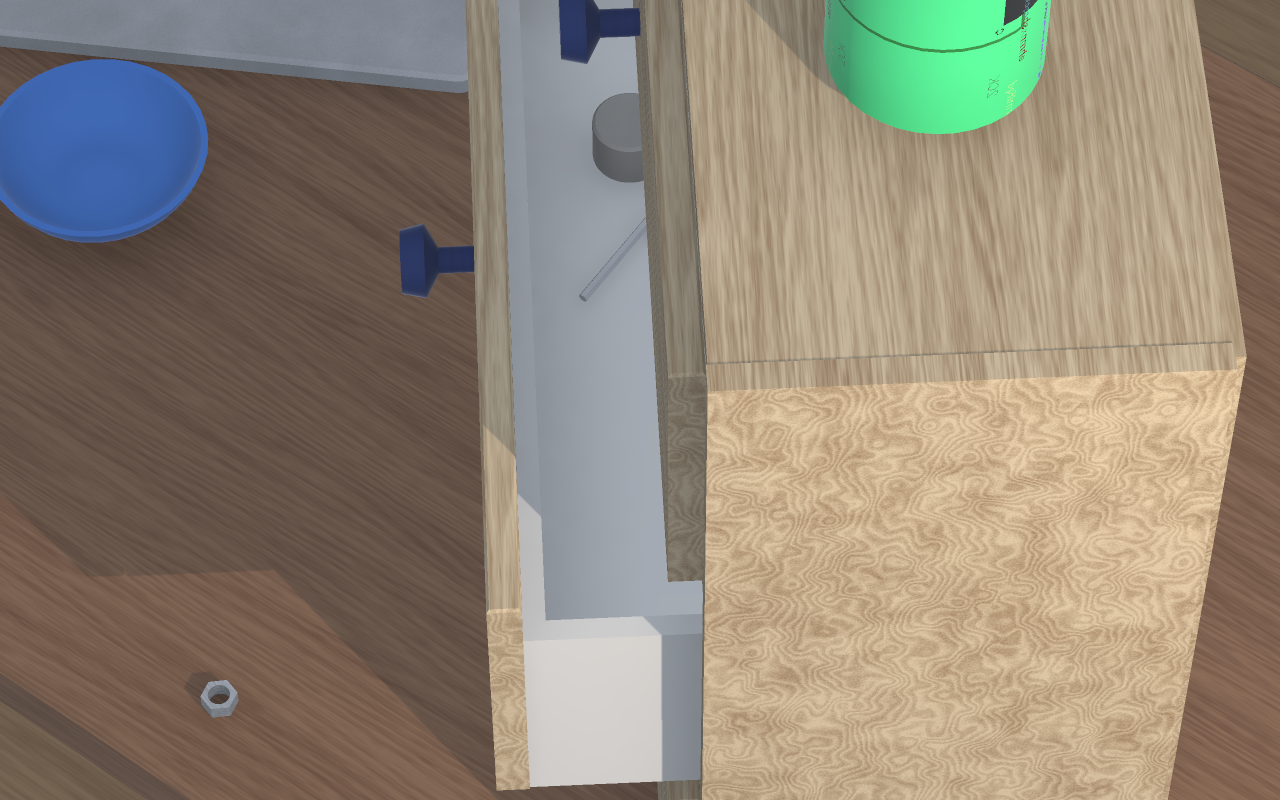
Measured from the camera, the nut at pixel x=215, y=690 is 6.2 ft away.
Along the camera's viewing axis, the bowl at pixel x=99, y=150 is 6.7 ft out.
The camera depth at the spot at x=643, y=268 is 6.0 ft.
Measured from the camera, the cylinder at pixel x=618, y=138 is 6.0 ft away.
By my estimate, the spot at x=1210, y=219 is 4.9 ft from the camera.
Of the spot at x=223, y=198 and the spot at x=901, y=32, the more remote from the camera is the spot at x=223, y=198.
